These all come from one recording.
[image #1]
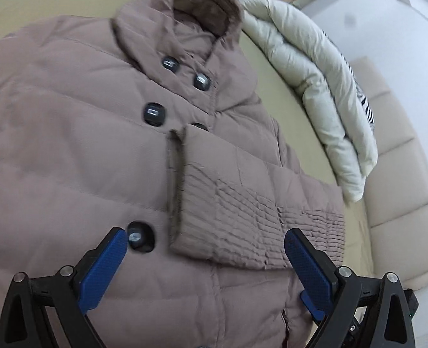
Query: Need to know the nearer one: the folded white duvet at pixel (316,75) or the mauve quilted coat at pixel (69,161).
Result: The mauve quilted coat.
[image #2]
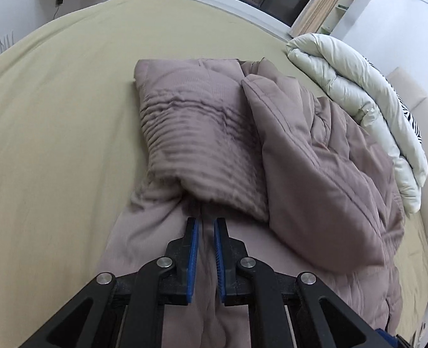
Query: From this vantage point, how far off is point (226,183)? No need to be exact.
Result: 0.13 metres.
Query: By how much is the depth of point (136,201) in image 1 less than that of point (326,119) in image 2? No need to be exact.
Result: 0.06 metres.
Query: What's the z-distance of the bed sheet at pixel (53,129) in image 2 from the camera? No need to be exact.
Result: 0.14 metres.
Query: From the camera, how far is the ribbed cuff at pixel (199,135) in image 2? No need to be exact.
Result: 0.14 metres.
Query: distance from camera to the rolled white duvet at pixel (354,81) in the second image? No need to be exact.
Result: 0.62 metres.
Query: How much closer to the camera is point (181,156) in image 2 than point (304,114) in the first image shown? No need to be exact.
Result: 0.65 metres.
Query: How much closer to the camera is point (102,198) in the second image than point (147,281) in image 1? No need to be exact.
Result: 0.03 metres.
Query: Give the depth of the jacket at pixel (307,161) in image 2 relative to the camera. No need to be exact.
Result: 0.12 metres.
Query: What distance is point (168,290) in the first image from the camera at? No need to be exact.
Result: 0.17 metres.
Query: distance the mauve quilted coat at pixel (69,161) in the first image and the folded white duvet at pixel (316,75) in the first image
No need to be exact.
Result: 0.88 metres.
